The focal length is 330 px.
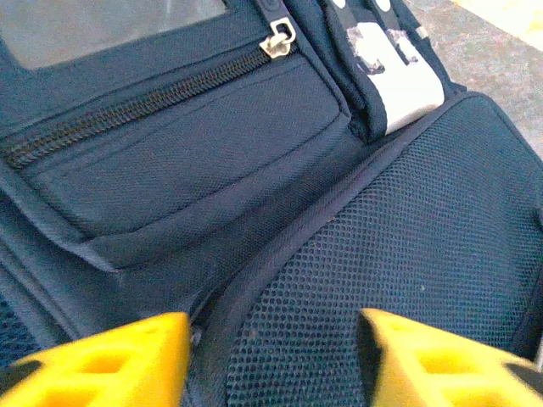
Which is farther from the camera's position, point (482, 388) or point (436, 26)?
point (436, 26)

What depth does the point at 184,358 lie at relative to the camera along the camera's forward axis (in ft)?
0.301

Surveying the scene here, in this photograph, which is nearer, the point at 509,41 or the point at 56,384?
the point at 56,384

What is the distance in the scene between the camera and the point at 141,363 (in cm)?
6.6

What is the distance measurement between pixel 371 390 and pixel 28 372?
0.240ft

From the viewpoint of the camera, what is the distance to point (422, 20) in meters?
0.392

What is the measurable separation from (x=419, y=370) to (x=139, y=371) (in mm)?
53

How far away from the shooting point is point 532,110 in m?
0.462

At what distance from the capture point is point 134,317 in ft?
0.359

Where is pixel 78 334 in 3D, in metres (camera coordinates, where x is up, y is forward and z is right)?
(-0.039, 0.099, -0.057)

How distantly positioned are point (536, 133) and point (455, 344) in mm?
517

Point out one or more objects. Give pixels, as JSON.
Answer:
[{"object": "closed pocket zipper", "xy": [137, 105]}]

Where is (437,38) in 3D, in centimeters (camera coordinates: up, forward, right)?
(20.0, 39.8, 20.5)

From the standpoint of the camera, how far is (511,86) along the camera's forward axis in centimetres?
45.3

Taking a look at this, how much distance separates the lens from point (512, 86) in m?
0.452

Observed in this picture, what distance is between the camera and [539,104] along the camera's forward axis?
18.78 inches
